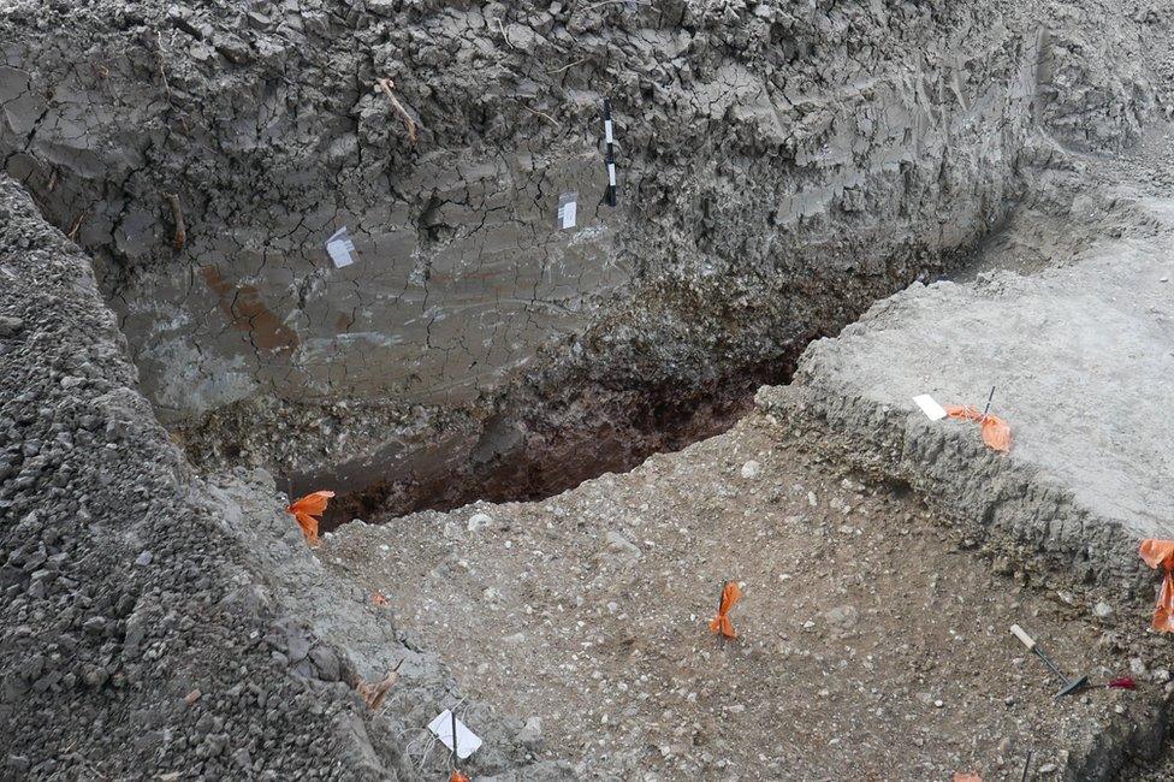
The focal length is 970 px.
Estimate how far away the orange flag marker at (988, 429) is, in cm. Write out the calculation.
Opposite edges: (952, 405), (1009, 451)
True span across the view ≈ 28.1 cm
Span in pixels = sqrt((1009 - 952)^2 + (451 - 405)^2) = 73 px
Depth = focal length * true span / span in pixels = 970 * 28.1 / 73 = 373.4 cm
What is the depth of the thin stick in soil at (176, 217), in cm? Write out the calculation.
Opposite edges: (172, 193), (181, 249)
True span across the view ≈ 24.5 cm
Span in pixels = sqrt((181 - 172)^2 + (249 - 193)^2) = 57 px
Depth = focal length * true span / span in pixels = 970 * 24.5 / 57 = 416.9 cm
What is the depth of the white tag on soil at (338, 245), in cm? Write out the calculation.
Opposite edges: (336, 230), (350, 265)
True span across the view ≈ 17.2 cm
Span in pixels = sqrt((350 - 336)^2 + (265 - 230)^2) = 38 px
Depth = focal length * true span / span in pixels = 970 * 17.2 / 38 = 439.1 cm
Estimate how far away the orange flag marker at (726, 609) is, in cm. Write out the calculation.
Opposite edges: (731, 580), (723, 638)
True span across the view ≈ 21.4 cm
Span in pixels = sqrt((731 - 723)^2 + (638 - 580)^2) = 59 px
Depth = focal length * true span / span in pixels = 970 * 21.4 / 59 = 351.8 cm
